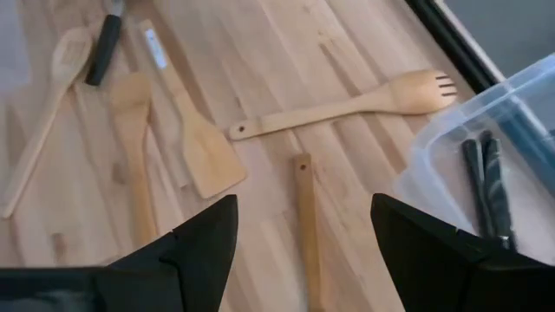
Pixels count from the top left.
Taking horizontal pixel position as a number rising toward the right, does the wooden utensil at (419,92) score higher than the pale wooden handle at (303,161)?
yes
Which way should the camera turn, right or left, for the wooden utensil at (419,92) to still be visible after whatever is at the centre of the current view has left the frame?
right
